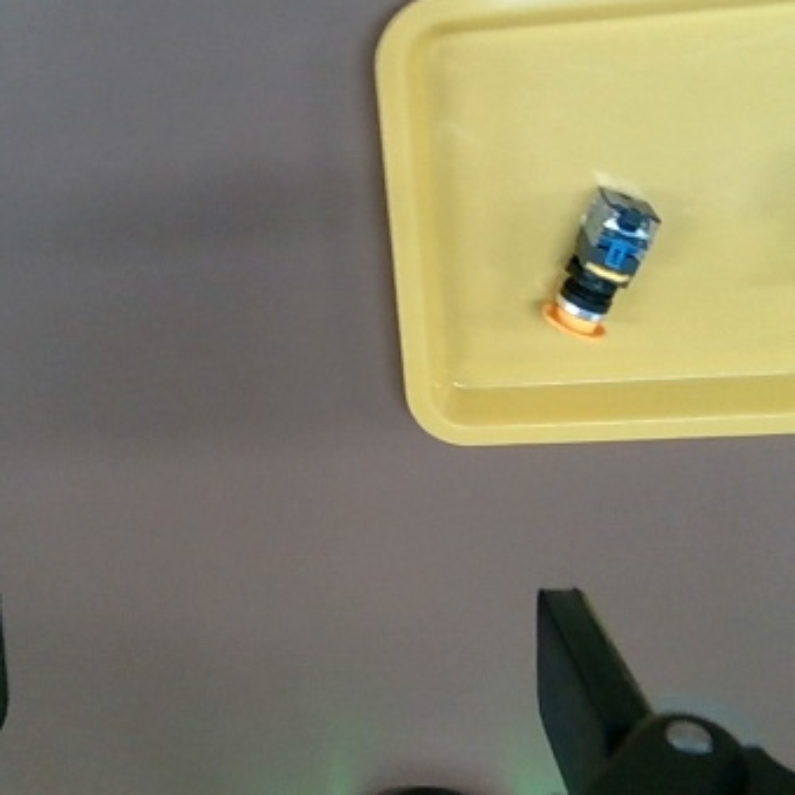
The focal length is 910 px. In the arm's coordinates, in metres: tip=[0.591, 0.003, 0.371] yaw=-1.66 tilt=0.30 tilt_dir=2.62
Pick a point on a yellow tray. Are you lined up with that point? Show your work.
Yellow tray: at (709, 92)
Spot straight below the gripper: (387, 143)
Offset right in the picture ≈ 0.170 m
Offset up in the picture ≈ 0.025 m
Picture right, in the arm's axes = (cos(yaw), sin(yaw)) = (cos(-1.66), sin(-1.66)) = (-0.089, -0.996)
Picture up, in the arm's axes = (-sin(yaw), cos(yaw)) = (0.996, -0.089)
Move = offset right · picture right + offset up · picture up = 0.170 · (-0.089, -0.996) + 0.025 · (0.996, -0.089) = (0.010, -0.172) m
Goal = tip + move = (0.591, 0.003) + (0.010, -0.172) = (0.601, -0.169) m
Length of the move = √(0.010² + (-0.172)²) = 0.172 m
Lined up (within 0.02 m)? 0.172 ≥ 0.02, so no
